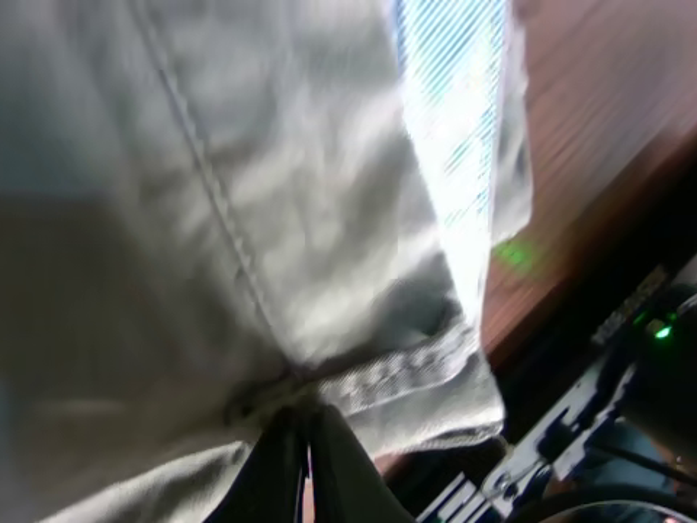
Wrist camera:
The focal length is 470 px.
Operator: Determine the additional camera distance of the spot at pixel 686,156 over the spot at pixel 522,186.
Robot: About 65 millimetres
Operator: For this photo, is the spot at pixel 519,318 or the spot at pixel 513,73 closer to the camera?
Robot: The spot at pixel 513,73
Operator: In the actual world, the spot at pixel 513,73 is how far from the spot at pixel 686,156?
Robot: About 142 millimetres
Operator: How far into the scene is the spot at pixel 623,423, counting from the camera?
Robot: About 240 millimetres
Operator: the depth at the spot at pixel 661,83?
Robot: About 185 millimetres
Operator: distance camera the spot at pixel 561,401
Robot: About 202 millimetres
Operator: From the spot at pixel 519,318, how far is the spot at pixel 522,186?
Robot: About 68 millimetres
